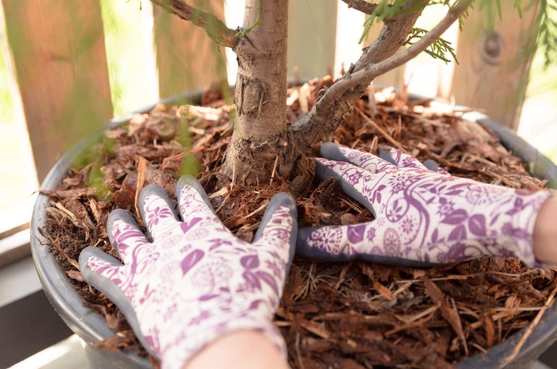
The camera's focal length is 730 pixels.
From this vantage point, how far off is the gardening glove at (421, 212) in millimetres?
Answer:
575 mm
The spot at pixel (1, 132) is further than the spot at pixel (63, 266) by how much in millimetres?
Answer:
282 mm
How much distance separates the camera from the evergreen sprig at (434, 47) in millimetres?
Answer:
637 mm
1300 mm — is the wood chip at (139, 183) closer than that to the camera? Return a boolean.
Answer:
True
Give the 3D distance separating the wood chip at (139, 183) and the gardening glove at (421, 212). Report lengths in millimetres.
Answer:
260 mm
